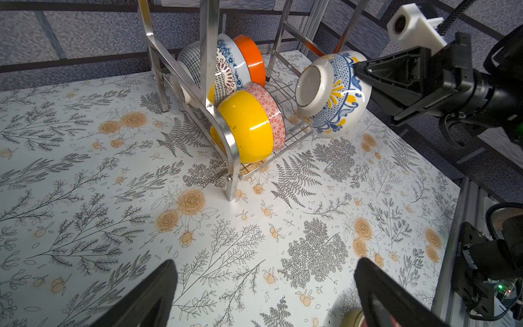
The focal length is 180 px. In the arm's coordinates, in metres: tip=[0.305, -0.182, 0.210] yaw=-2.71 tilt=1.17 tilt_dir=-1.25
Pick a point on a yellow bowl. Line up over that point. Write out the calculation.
Yellow bowl: at (242, 111)
Where the gripper would land: (226, 301)
Gap right in the picture ≈ -0.015 m (measured parallel to the ground, though from here the point appears right of the landing spot)
Gap up in the picture ≈ 0.189 m
Picture right, in the arm's axes = (cos(yaw), sin(yaw)) = (cos(-2.71), sin(-2.71)) = (-0.908, -0.418)
Picture up, in the arm's axes = (-sin(yaw), cos(yaw)) = (0.418, -0.908)
Move = gap right × picture right + gap up × picture up = -0.015 × (-0.908, -0.418) + 0.189 × (0.418, -0.908) = (0.093, -0.165) m
Goal = tip + move = (0.305, -0.182) + (0.093, -0.165) = (0.398, -0.347) m
Length of the move = √(0.093² + (-0.165)²) = 0.189 m
Lined up before moving (within 0.02 m)? 0.189 ≥ 0.02, so no
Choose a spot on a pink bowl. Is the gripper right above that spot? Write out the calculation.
Pink bowl: at (253, 87)
Where the gripper would land: (226, 301)
Gap right in the picture ≈ -0.004 m
Gap up in the picture ≈ 0.233 m
Picture right, in the arm's axes = (cos(yaw), sin(yaw)) = (cos(-2.71), sin(-2.71)) = (-0.908, -0.418)
Picture up, in the arm's axes = (-sin(yaw), cos(yaw)) = (0.418, -0.908)
Move = gap right × picture right + gap up × picture up = -0.004 × (-0.908, -0.418) + 0.233 × (0.418, -0.908) = (0.101, -0.210) m
Goal = tip + move = (0.305, -0.182) + (0.101, -0.210) = (0.406, -0.392) m
Length of the move = √(0.101² + (-0.210)²) = 0.233 m
Lined up (within 0.02 m)? 0.233 ≥ 0.02, so no
